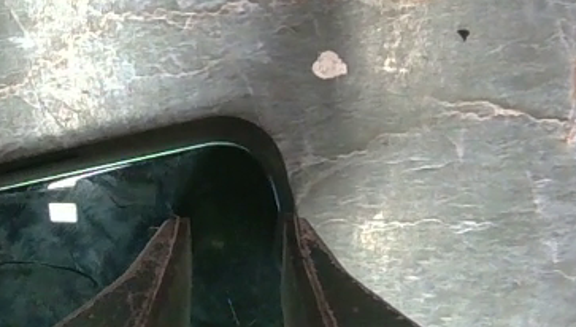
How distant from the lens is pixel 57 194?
0.155 m

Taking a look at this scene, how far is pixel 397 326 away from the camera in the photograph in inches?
3.48

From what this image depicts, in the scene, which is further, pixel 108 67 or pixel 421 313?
pixel 421 313

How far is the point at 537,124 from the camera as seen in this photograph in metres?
0.154

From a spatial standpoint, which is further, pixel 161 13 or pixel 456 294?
pixel 456 294

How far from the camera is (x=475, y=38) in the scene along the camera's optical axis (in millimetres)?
146

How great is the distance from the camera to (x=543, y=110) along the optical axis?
15.3 centimetres

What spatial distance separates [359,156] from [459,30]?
3.5 cm

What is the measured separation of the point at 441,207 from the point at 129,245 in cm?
7.4

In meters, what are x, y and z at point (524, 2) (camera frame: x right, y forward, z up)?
(0.049, 0.144, 0.033)

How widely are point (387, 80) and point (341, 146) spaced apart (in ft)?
0.060

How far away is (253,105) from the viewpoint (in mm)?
152

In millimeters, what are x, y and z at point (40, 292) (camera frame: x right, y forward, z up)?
(-61, 164, -32)

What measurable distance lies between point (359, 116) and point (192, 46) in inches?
1.56

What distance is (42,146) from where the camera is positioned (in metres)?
0.155

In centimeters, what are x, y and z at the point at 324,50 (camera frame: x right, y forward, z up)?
(0.8, 14.7, 2.4)

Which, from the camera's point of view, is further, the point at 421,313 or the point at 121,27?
the point at 421,313

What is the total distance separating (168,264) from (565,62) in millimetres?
95

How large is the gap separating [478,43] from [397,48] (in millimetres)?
17

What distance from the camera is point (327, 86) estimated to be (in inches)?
5.92

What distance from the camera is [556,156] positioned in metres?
0.157
